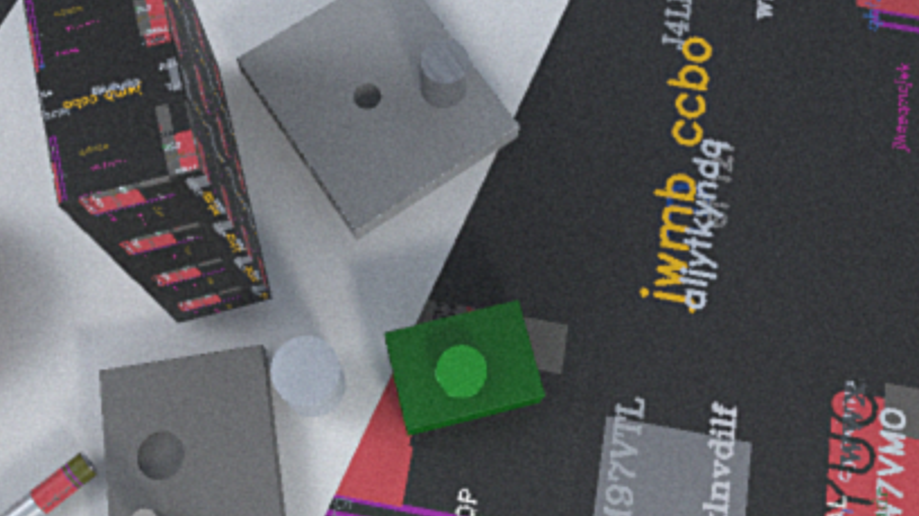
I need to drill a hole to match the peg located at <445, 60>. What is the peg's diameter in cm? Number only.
2.6
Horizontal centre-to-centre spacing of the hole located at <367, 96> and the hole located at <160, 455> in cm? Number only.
21.6
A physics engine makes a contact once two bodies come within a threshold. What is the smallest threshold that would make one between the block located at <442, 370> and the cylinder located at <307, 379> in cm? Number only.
2.5
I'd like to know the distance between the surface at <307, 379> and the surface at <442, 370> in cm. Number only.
6.6
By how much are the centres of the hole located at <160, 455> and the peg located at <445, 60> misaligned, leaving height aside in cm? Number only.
24.3
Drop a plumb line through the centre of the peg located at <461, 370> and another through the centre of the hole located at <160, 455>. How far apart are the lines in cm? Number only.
15.3
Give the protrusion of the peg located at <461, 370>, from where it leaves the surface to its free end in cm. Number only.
0.8
